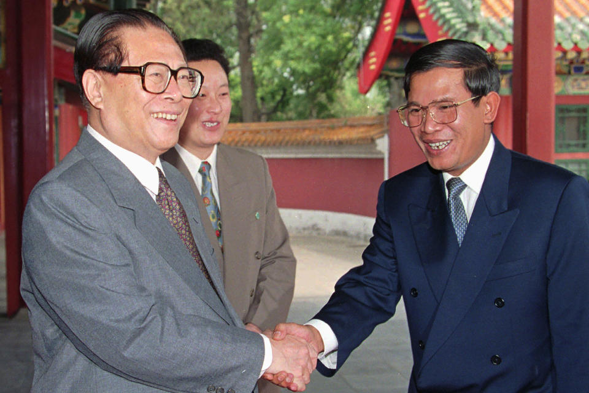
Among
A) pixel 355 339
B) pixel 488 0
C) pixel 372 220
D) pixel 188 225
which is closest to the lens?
pixel 188 225

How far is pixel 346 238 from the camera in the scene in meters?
12.0

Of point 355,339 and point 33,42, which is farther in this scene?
point 33,42

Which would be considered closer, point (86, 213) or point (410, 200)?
point (86, 213)

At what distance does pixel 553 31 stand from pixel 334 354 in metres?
2.67

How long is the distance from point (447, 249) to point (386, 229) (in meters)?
0.29

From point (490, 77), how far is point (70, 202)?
128 cm

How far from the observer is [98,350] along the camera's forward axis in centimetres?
142

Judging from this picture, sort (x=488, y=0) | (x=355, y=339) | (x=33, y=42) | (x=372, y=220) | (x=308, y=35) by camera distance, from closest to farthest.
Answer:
(x=355, y=339) < (x=33, y=42) < (x=488, y=0) < (x=372, y=220) < (x=308, y=35)

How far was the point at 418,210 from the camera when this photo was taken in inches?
78.7

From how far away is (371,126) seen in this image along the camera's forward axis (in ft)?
38.2

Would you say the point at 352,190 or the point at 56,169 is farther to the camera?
the point at 352,190

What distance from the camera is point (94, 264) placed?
1.39 metres

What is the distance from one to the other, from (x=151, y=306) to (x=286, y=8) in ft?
62.2

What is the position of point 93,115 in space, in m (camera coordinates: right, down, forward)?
(-0.53, -0.21, 1.64)

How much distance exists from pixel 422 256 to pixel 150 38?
1.03 m

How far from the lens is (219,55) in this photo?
2.66m

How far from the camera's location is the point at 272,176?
13742 mm

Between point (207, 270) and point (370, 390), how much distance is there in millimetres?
2560

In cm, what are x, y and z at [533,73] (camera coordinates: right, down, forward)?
(148, -76, 382)

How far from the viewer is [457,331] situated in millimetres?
1799

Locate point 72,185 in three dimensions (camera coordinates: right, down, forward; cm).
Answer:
(-52, -3, 145)

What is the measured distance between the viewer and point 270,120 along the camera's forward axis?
21750 mm
